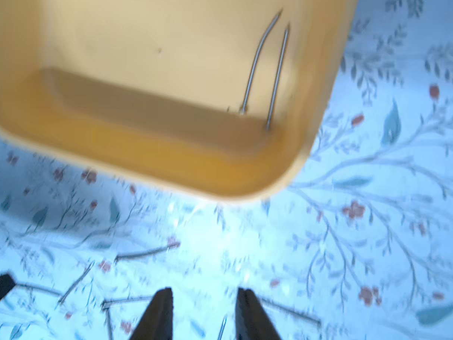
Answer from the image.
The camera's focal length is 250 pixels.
> Compared with the jaws, is the thin grey metal nail located at 288,24 on the left or the right?
right
> Compared with the jaws, is the shallow yellow plastic tub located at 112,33 on the left or the right?
left
> Robot self-check: advance 34 cm in gripper direction; still short of the thin grey metal nail located at 288,24?
no
> Advance the TCP 7.5 cm along its approach direction: would it remain short of the shallow yellow plastic tub?
yes
